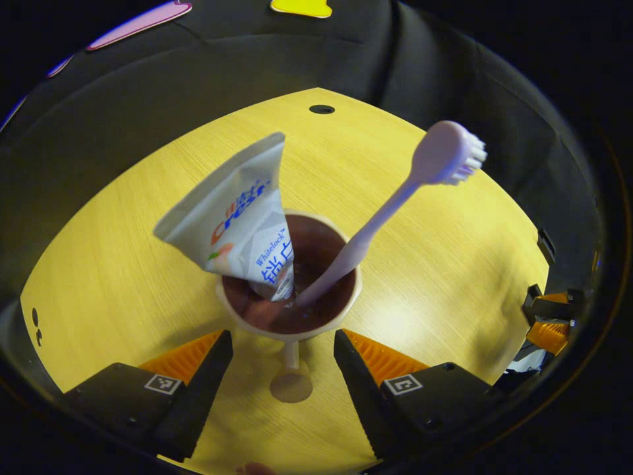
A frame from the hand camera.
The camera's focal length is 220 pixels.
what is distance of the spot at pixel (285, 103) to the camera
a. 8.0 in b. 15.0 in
b

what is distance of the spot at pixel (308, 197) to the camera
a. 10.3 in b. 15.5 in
a

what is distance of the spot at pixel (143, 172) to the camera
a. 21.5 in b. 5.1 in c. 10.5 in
c

